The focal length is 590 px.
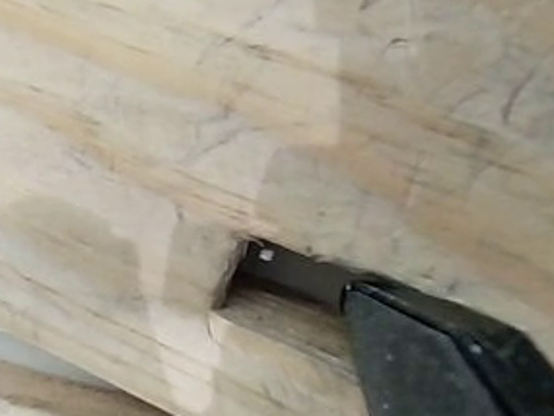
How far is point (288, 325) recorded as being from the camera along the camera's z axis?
10.4 cm

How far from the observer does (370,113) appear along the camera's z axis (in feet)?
0.323

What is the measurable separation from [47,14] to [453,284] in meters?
0.082

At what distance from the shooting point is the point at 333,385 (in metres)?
0.099

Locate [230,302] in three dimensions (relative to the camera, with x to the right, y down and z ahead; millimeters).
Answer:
(-8, 17, 106)

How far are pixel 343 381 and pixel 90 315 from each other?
4.7cm

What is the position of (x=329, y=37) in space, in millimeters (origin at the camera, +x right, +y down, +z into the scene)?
(8, -26, 99)

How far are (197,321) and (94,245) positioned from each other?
0.024 m

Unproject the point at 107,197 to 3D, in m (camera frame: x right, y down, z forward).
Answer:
(-0.030, -0.002, 0.104)

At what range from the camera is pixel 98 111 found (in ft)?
0.339

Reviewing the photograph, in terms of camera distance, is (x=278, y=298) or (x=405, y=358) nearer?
(x=405, y=358)

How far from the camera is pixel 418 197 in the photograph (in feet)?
0.323

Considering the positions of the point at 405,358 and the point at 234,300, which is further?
the point at 234,300

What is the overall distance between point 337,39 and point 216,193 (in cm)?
3.0

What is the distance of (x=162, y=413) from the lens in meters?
0.112

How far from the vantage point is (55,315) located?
10.5 centimetres

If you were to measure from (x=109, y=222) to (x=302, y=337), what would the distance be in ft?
0.131

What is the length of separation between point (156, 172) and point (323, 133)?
0.095 ft

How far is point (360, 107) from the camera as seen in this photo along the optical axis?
0.324ft

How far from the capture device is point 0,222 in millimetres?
106
